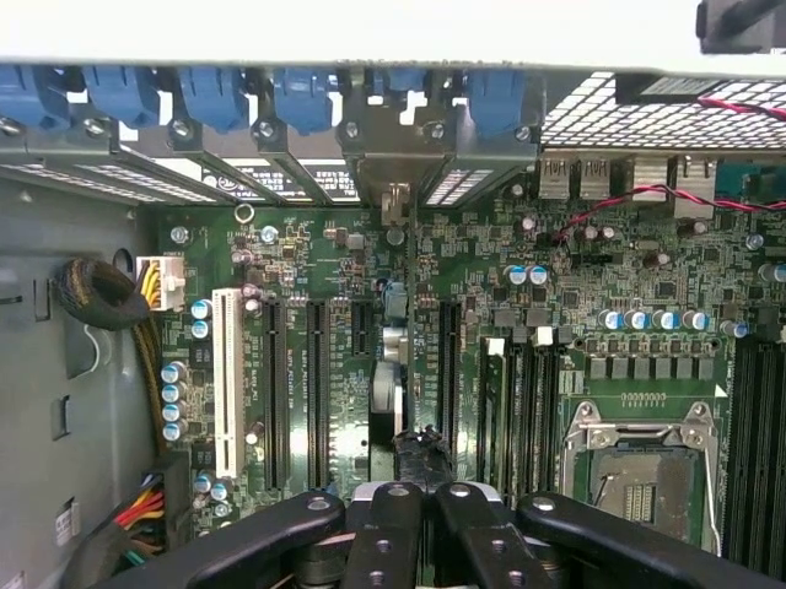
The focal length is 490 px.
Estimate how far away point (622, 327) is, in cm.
22.9
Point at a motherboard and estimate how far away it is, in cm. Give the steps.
Location: (566, 362)
Endpoints: (165, 350), (733, 369)
Size in the image = sqrt((733 - 165)**2 + (369 - 350)**2) = 568 px
True size ~ 27.3 cm
Distance from the camera = focal length * true size / size in the image = 490 * 27.3 / 568 = 23.6 cm
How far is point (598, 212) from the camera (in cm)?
22.4
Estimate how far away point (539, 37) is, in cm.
7.3
